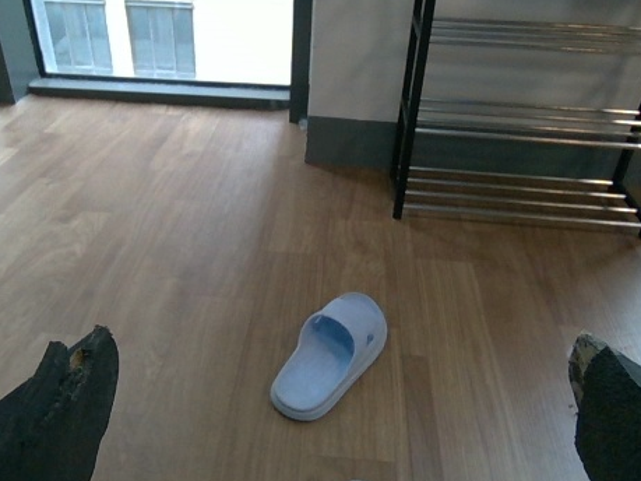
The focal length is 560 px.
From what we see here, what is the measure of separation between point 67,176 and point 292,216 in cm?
49.8

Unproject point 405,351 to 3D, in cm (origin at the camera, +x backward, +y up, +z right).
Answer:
(-80.2, -15.7, 12.0)

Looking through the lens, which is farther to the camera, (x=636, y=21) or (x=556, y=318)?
(x=636, y=21)

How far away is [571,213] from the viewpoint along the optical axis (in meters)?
1.179

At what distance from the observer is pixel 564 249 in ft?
3.467

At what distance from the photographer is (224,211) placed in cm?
108.2

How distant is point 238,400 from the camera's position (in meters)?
0.711

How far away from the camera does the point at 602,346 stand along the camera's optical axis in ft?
0.306

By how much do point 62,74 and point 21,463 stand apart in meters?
1.951

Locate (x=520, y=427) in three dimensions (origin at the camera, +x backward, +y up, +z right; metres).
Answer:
(-0.708, -0.231, 0.247)

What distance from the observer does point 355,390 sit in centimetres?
73.9

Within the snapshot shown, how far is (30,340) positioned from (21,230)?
305 millimetres

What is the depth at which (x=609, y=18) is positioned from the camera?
110.7 cm

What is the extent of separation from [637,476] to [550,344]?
81.2 centimetres

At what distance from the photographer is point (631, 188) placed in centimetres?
129.5

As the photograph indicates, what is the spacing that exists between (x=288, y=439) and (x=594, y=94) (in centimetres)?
98.8

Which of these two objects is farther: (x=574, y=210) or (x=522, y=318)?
(x=574, y=210)

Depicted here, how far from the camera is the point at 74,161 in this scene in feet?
4.020

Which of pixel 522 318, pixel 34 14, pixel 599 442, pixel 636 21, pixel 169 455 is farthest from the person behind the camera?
pixel 34 14

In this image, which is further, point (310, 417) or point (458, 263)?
point (458, 263)

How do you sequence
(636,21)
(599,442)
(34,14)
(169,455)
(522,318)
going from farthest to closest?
1. (34,14)
2. (636,21)
3. (522,318)
4. (169,455)
5. (599,442)

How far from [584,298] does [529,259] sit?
12.1cm

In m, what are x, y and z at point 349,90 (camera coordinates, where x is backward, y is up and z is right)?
(-1.206, 0.324, 0.062)
